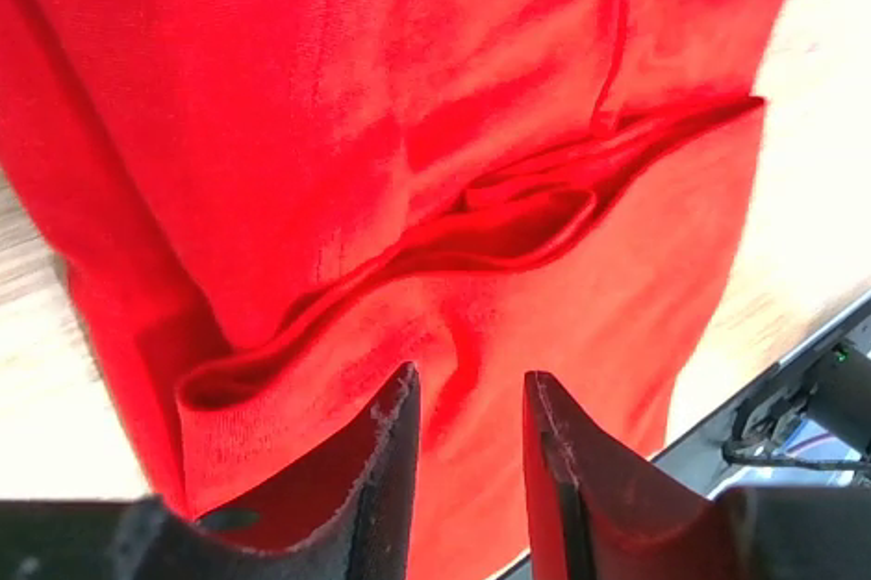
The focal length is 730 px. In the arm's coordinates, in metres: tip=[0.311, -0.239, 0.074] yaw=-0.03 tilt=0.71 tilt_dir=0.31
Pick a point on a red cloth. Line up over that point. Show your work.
Red cloth: at (343, 110)
Going straight down, the gripper lands at: (355, 273)
Offset right in the image: about 0.000 m
Offset up in the image: about 0.043 m
Image right, in the arm's axes = (cos(yaw), sin(yaw)) = (cos(-0.03), sin(-0.03)) = (1.000, -0.030)
Image up, in the arm's axes = (-sin(yaw), cos(yaw)) = (0.030, 1.000)
Move = offset right * image right + offset up * image up = 0.000 * (1.000, -0.030) + 0.043 * (0.030, 1.000) = (0.001, 0.043) m
New position = tip + move = (0.311, -0.239) + (0.001, 0.043) = (0.312, -0.196) m
Length of the move = sqrt(0.001^2 + 0.043^2) = 0.043 m
Already lined up (within 0.02 m)? 0.043 >= 0.02, so no
